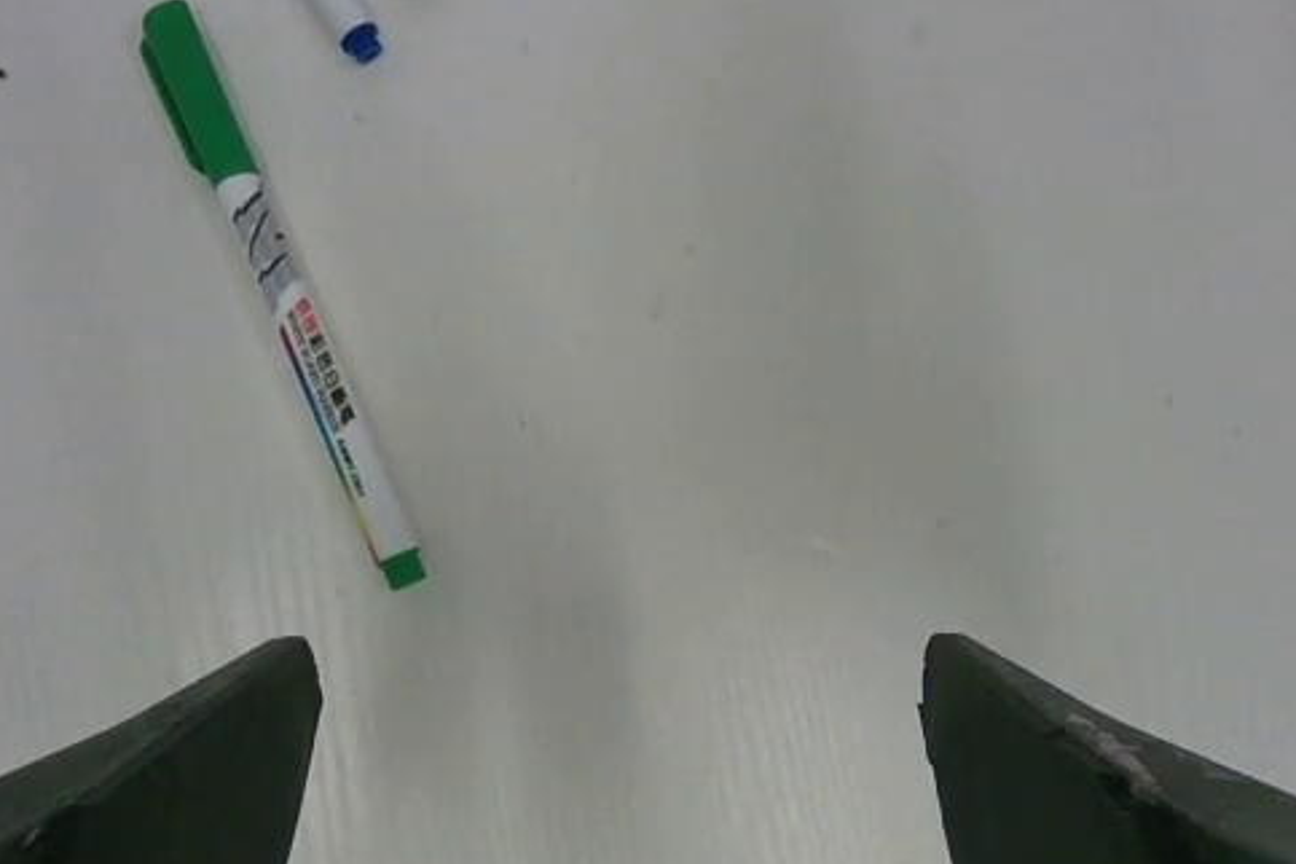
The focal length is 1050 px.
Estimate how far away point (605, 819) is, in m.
0.246
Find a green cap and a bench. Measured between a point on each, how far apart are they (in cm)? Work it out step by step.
Green cap: pixel (194, 87), depth ≈ 23.4 cm
Bench: pixel (884, 288), depth ≈ 25.9 cm
Gap in the image plane ≈ 16.6 cm
Depth gap = 25.9 - 23.4 = 2.5 cm
Straight-line distance = sqrt(gap in the image plane^2 + depth gap^2) = sqrt(16.6^2 + 2.5^2) = 16.8 cm
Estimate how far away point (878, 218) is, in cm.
26.0
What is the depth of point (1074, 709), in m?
0.113
